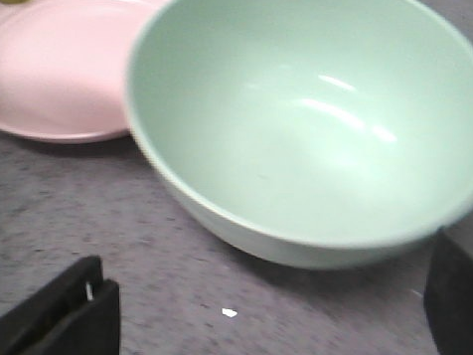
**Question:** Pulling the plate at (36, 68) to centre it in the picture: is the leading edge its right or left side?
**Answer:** right

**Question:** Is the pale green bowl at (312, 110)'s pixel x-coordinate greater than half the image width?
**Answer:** yes

